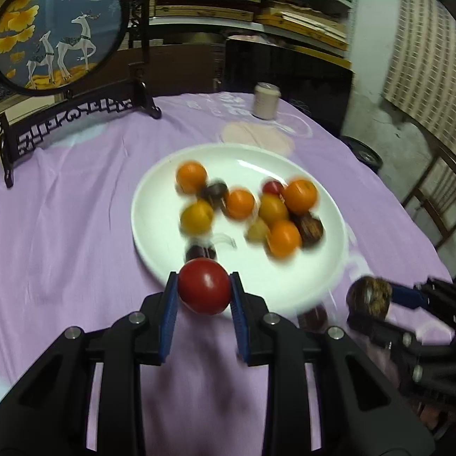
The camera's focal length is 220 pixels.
1. From this photo, how wide is the red tomato? In mm, please.
My estimate is 28 mm.
2. Estimate the real-world distance between the small pale jar at (266, 100) and the red tomato at (204, 286). In mm, please.
Straight line: 501 mm.
3. Depth-wise, which is further back, the white plate or the small pale jar?
It's the small pale jar.
4. How far do you reckon the dark plum at (312, 315) is from the white plate at (160, 179)? In mm, please.
Best guess: 234 mm.
